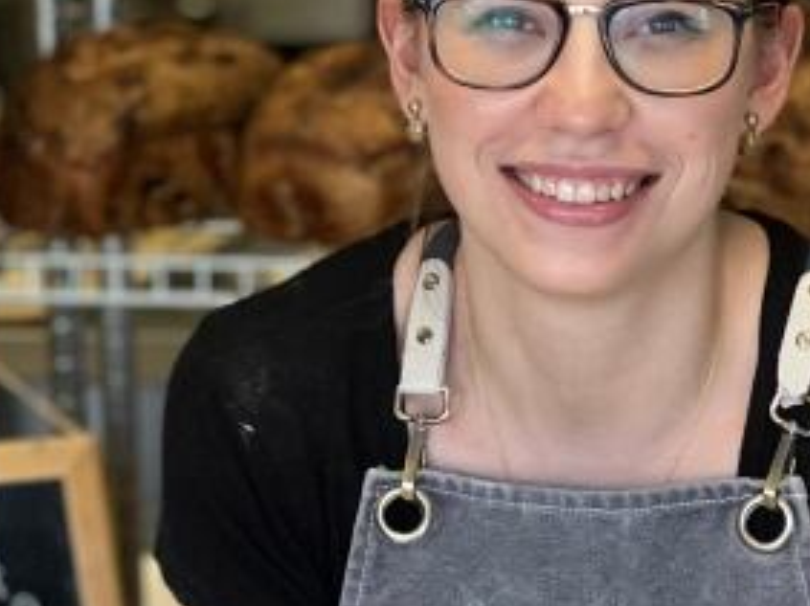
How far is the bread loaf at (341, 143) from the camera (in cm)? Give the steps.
Endpoints: (334, 43), (334, 247)
Physical span ≈ 17.7 cm
Apparent span = 247 - 43 = 204 px
Focal length ≈ 2700 px
Distance from the camera = focal length × physical span / apparent span = 2700 × 17.7 / 204 = 234.3 cm
